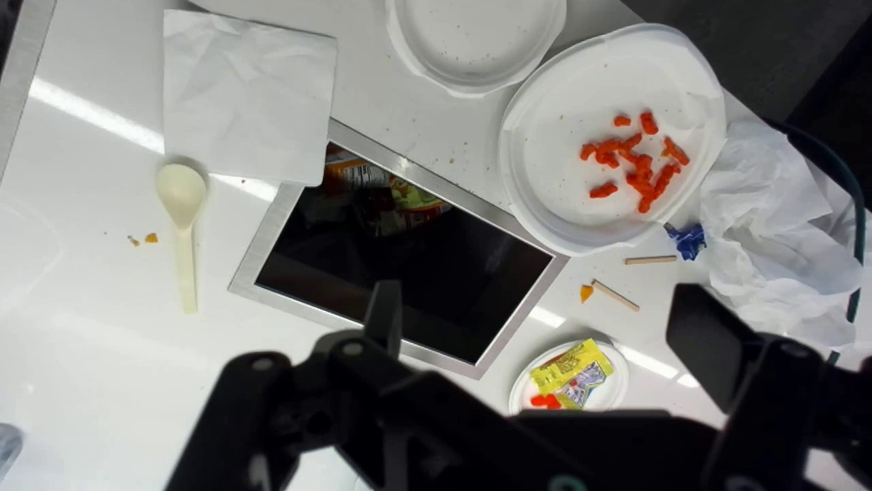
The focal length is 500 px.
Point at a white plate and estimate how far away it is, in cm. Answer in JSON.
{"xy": [471, 43], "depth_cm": 40.6}
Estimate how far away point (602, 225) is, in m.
0.503
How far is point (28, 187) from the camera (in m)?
0.385
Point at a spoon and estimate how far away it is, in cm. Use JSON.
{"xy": [180, 185], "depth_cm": 39.9}
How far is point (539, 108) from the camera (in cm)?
43.9
